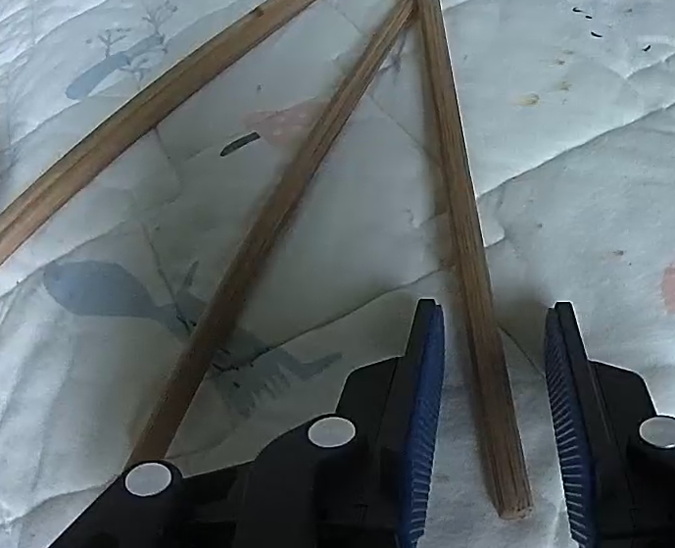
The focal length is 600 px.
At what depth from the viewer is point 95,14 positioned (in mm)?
261

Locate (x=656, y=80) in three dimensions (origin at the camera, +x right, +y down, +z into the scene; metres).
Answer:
(0.093, -0.056, 0.153)

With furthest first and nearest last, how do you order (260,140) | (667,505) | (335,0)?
(335,0)
(260,140)
(667,505)

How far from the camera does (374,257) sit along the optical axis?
5.82 inches

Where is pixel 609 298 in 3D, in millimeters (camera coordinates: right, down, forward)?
(60, 7, 124)

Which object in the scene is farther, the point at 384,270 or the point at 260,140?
the point at 260,140

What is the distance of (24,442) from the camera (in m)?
0.149

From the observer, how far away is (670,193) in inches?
5.21

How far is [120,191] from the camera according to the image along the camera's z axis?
0.187 meters

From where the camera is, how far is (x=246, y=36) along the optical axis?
210 mm

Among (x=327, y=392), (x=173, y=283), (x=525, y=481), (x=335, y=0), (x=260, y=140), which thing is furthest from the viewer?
(x=335, y=0)

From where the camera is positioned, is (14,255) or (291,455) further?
(14,255)

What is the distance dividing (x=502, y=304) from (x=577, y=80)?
0.077 metres

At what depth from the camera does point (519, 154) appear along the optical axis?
15.2cm

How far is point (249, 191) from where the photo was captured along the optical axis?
17.1 centimetres

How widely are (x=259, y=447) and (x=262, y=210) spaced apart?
6.4cm

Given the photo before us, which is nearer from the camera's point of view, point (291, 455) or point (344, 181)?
point (291, 455)

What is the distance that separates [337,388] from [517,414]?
0.129ft

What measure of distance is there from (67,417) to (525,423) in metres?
0.116

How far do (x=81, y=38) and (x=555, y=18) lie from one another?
0.688 feet

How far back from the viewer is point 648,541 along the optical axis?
65 mm

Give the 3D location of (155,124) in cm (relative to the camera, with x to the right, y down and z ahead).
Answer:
(-6.5, -4.9, 20.0)

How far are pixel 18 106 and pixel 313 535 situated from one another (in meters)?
0.239
